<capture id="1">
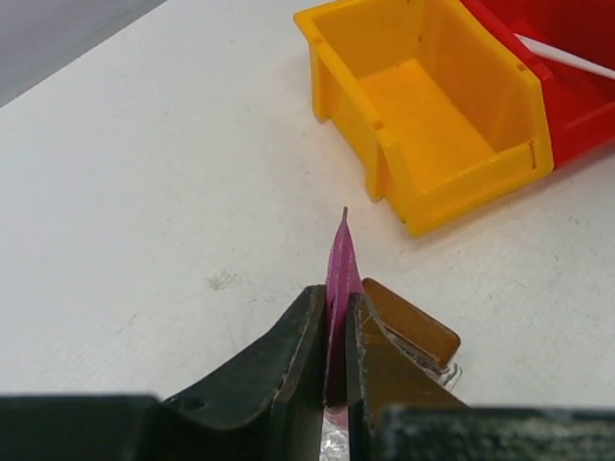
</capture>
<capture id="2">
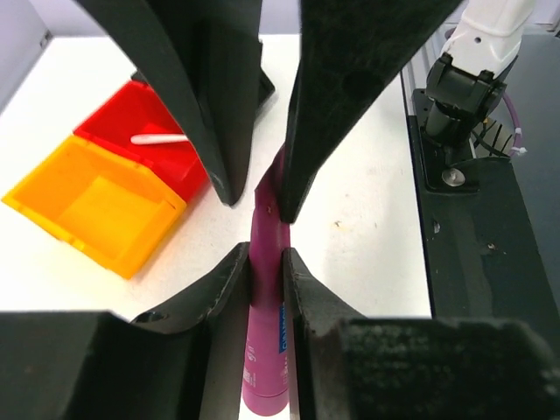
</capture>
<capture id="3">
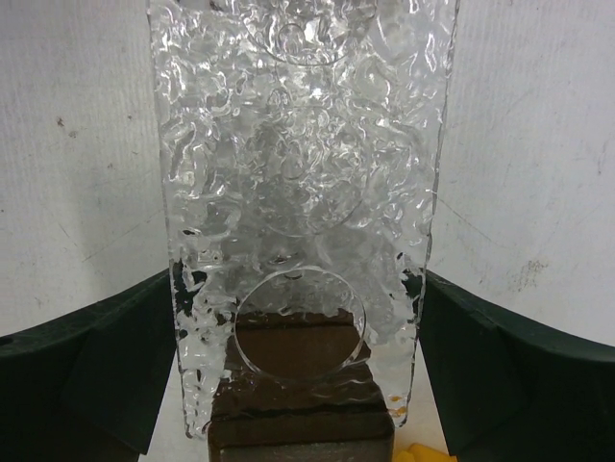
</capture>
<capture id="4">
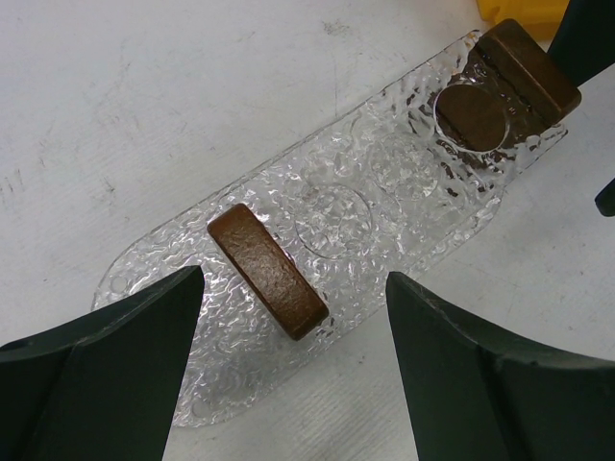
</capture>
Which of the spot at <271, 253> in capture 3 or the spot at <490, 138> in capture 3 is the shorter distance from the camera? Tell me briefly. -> The spot at <271, 253> in capture 3, it seems.
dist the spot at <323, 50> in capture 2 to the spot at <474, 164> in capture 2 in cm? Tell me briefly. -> My estimate is 50 cm.
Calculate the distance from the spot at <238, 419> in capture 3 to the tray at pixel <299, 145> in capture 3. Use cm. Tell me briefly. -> About 8 cm.
